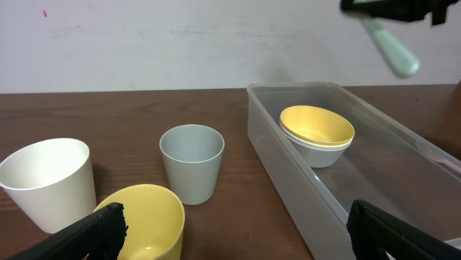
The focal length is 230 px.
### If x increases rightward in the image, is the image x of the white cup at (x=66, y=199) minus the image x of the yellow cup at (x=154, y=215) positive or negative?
negative

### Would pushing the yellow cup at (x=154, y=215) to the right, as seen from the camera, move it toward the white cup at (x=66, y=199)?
no

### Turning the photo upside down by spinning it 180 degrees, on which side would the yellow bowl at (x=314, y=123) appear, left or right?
left

